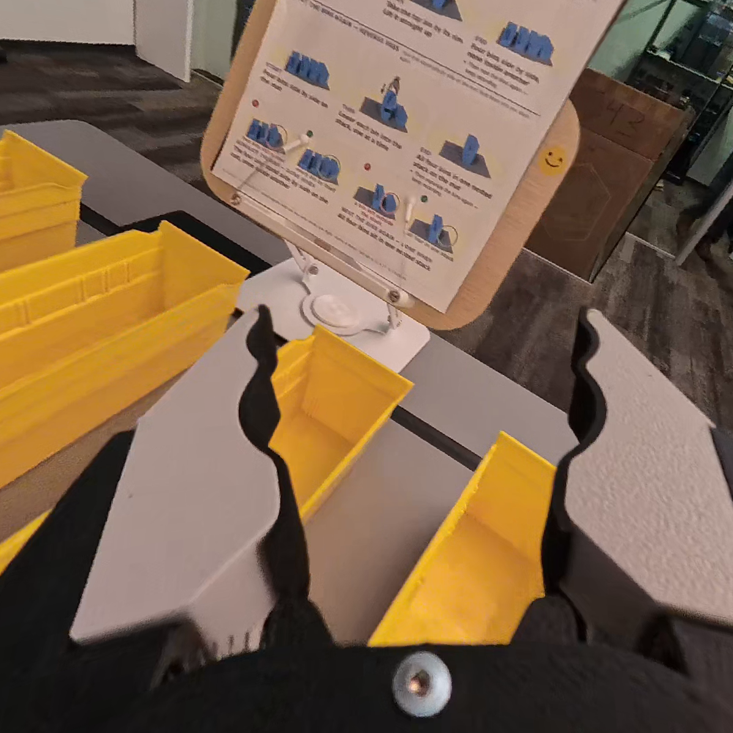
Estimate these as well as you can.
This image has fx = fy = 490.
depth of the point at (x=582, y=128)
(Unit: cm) Maybe 230.3 cm.
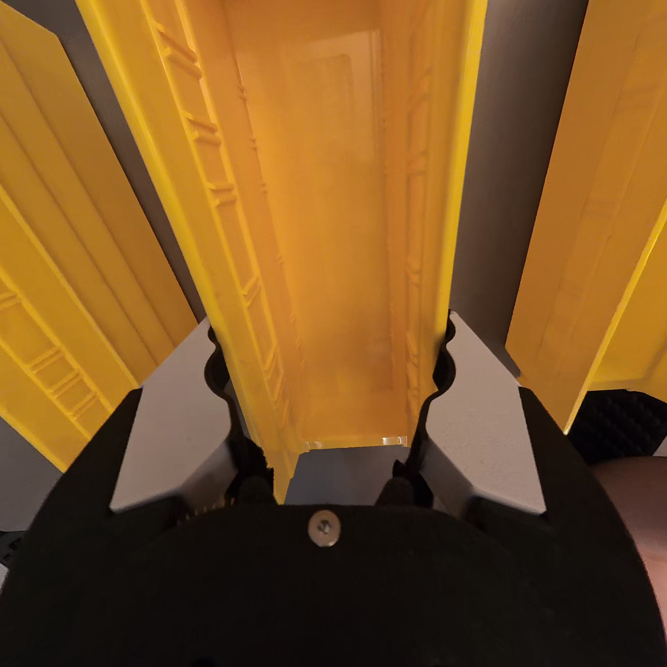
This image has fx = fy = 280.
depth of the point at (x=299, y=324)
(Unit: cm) Maybe 22.6 cm.
